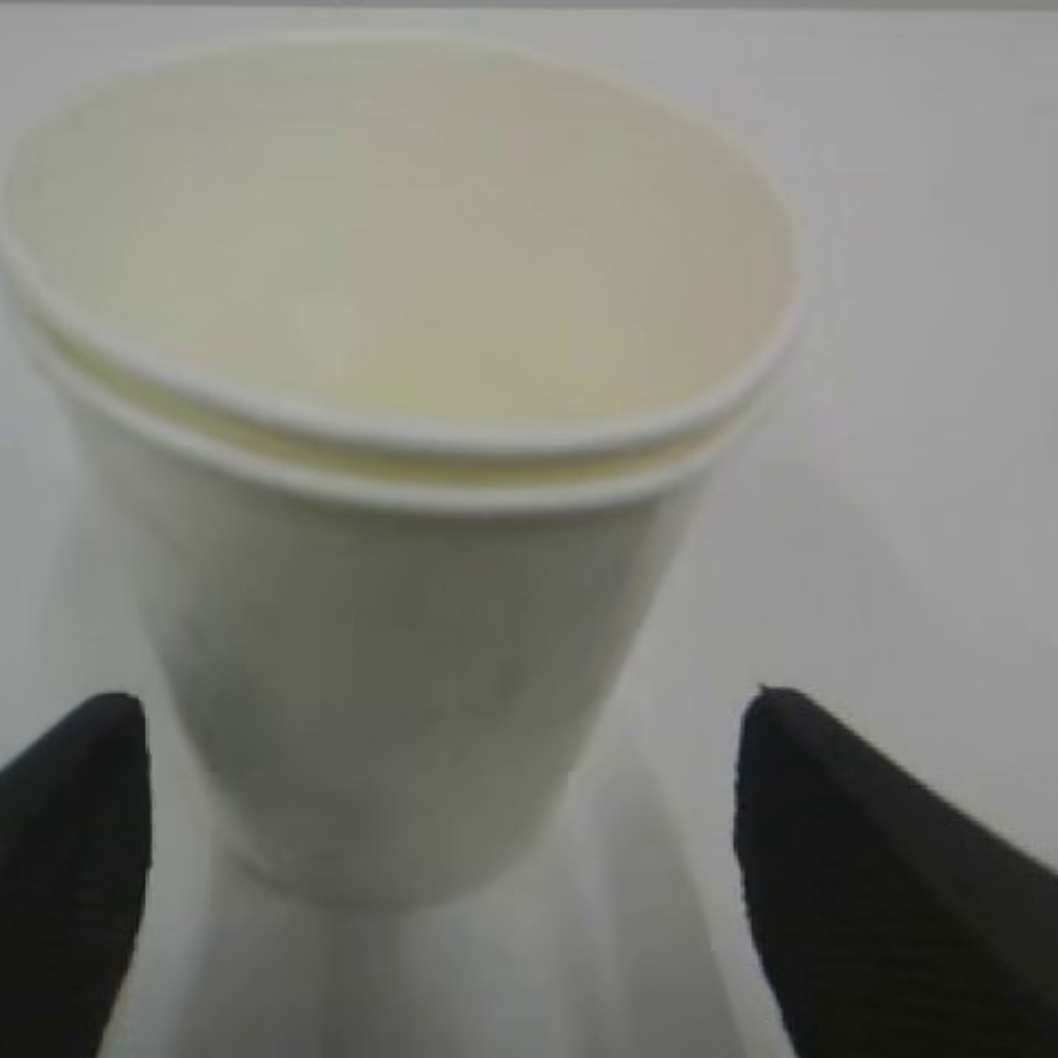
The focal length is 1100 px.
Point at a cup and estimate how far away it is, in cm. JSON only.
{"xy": [397, 587], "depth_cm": 9.0}
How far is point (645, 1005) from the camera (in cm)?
13.5
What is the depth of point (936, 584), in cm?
18.9
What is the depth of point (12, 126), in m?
0.293
